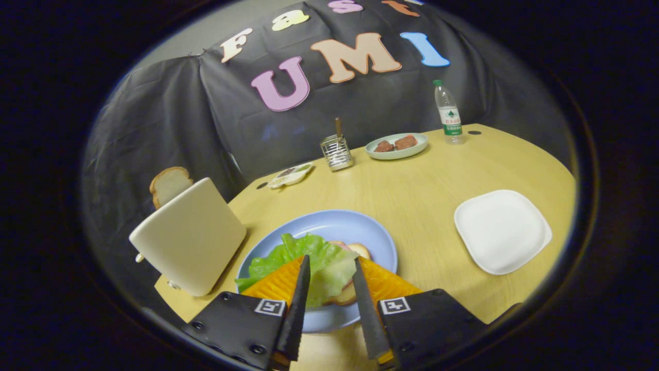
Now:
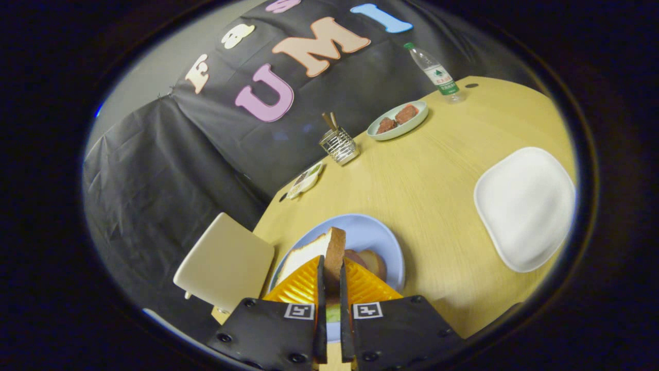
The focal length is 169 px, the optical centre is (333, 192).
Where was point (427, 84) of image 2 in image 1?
[434, 121]
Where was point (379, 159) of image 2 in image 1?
[371, 174]
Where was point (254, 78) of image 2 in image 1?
[280, 66]
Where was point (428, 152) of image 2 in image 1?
[418, 177]
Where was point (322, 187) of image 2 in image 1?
[307, 185]
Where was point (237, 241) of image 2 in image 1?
[213, 212]
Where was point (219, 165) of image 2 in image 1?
[208, 137]
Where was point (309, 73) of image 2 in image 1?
[332, 78]
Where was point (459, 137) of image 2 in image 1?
[448, 172]
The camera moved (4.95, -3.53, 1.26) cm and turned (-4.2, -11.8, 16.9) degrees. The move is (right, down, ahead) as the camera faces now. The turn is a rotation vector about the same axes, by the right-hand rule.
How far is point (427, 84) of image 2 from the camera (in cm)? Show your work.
In image 1: (434, 121)
Lens distortion: too large to triangulate
Estimated depth ≈ 52.0 cm
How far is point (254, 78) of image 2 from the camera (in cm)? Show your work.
In image 1: (280, 66)
Lens distortion: too large to triangulate
Estimated depth ≈ 61.4 cm
